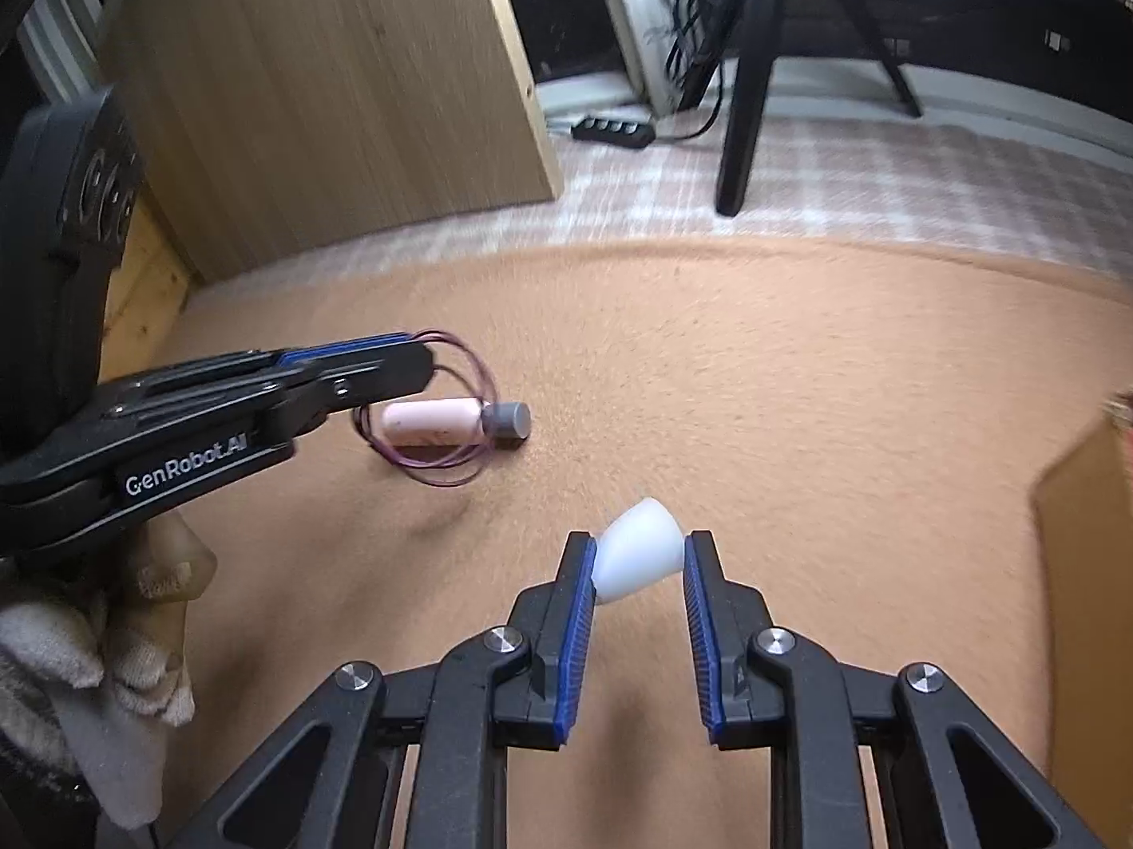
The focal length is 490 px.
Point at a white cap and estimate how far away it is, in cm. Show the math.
Location: (640, 558)
Endpoints: (617, 518), (648, 586)
Apparent span = sqrt((648 - 617)**2 + (586 - 518)**2) = 75 px
True span ~ 2.0 cm
Depth = focal length * true span / apparent span = 490 * 2.0 / 75 = 13.1 cm
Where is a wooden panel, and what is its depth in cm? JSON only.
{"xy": [333, 66], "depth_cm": 22.5}
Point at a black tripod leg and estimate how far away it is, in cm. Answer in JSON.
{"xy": [748, 82], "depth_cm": 20.3}
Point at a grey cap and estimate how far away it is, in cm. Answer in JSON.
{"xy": [508, 422], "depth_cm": 19.0}
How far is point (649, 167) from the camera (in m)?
0.289
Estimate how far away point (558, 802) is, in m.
0.132
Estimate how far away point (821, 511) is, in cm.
16.2
